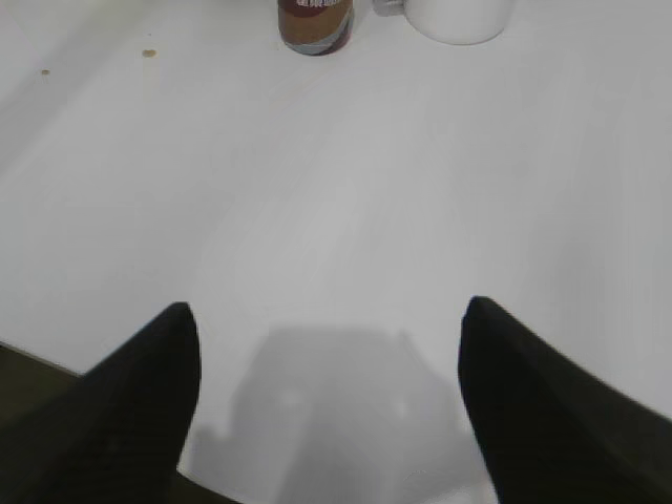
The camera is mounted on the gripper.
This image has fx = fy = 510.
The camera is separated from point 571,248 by 32.1 centimetres.
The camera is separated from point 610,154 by 36.1 centimetres.
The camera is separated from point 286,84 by 38.8 centimetres.
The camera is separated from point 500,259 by 31.5 centimetres.
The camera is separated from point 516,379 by 9.2 centimetres.
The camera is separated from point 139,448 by 8.4 centimetres.
